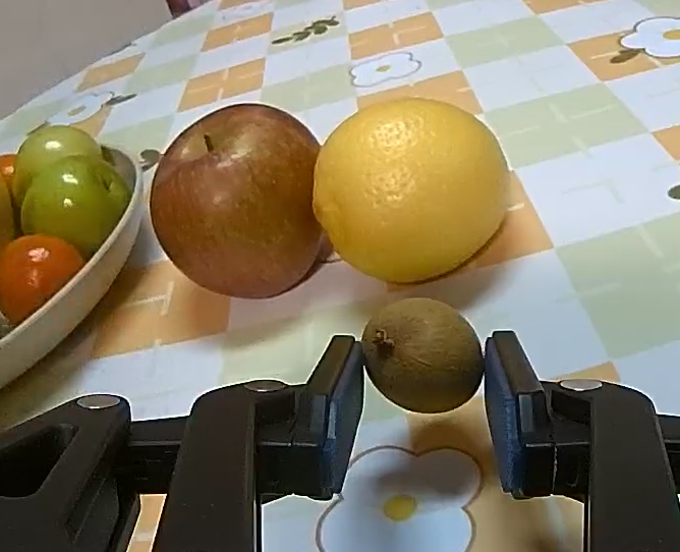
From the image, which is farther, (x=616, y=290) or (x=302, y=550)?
(x=616, y=290)

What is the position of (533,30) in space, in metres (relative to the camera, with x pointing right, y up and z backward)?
(0.104, 0.132, -0.386)

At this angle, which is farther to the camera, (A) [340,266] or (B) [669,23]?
(B) [669,23]

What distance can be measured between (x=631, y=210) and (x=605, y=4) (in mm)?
209

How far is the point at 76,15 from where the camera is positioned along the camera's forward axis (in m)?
1.206

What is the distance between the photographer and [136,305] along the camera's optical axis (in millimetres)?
284

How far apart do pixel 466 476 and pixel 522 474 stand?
0.076 m

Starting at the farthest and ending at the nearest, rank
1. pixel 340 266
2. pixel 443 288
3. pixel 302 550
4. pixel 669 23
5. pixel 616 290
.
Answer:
pixel 669 23, pixel 340 266, pixel 443 288, pixel 616 290, pixel 302 550

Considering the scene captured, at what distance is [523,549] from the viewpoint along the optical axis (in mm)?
154

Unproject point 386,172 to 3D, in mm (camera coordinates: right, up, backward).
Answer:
(13, 29, -212)

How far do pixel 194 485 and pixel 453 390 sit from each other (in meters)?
0.079

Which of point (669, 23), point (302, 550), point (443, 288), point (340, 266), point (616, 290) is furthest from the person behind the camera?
point (669, 23)

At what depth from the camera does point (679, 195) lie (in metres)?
0.233

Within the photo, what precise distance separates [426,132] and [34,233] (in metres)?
0.167

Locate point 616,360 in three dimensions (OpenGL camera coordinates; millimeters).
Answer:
(71, -23, -189)

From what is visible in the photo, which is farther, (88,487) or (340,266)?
(340,266)

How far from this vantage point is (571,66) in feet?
1.105

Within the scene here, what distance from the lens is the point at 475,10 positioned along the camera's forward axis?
0.436 m

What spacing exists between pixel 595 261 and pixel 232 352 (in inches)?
4.62

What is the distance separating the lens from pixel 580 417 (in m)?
0.102

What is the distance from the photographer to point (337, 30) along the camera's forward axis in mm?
482

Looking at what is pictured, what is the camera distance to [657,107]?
0.282 metres

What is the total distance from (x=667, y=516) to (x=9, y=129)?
21.96 inches
